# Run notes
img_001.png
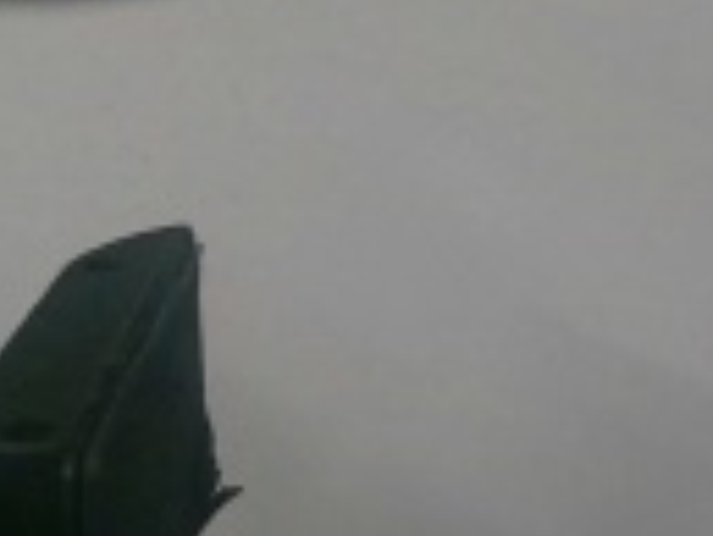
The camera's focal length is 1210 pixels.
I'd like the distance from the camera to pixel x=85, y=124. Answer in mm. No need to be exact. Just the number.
175
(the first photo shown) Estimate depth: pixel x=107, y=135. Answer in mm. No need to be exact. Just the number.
174
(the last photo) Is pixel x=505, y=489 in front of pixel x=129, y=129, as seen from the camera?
yes
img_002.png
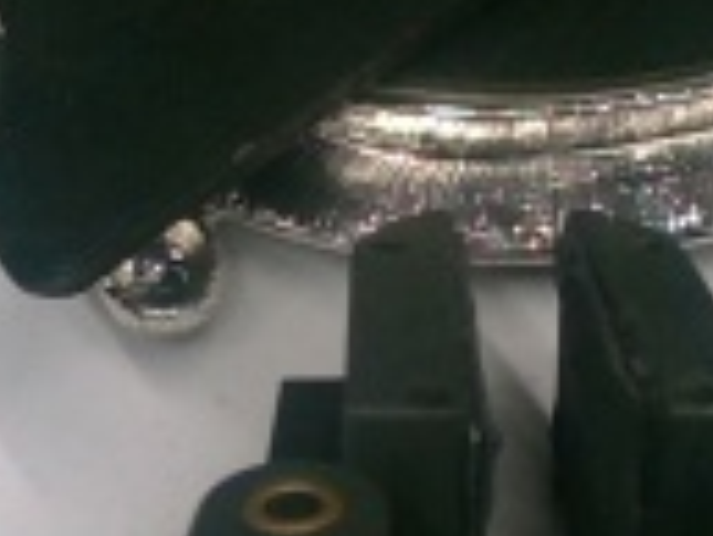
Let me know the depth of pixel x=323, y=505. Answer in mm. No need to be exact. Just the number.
68
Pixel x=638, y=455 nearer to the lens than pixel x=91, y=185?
yes
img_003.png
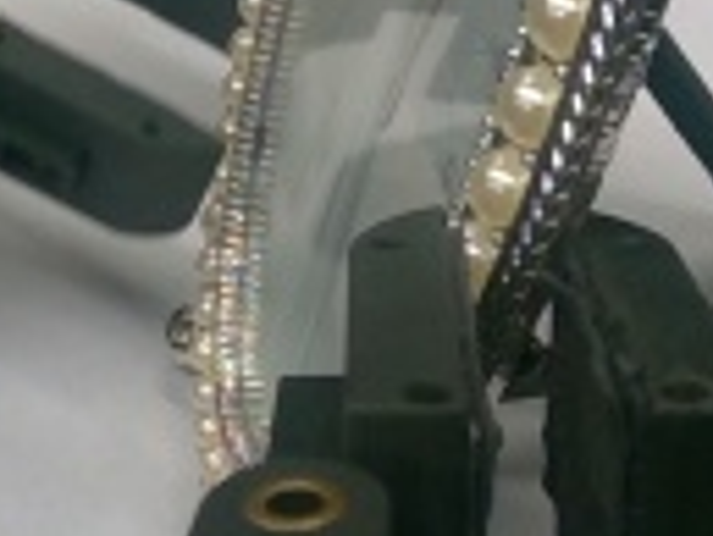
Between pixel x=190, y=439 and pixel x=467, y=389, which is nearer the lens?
pixel x=467, y=389
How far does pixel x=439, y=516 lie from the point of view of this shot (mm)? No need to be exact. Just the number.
75
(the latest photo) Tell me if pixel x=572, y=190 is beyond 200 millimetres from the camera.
no
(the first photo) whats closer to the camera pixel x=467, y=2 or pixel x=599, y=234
pixel x=599, y=234
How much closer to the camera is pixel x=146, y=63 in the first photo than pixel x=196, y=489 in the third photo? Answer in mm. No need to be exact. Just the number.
28
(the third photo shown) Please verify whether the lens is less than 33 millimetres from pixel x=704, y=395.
no
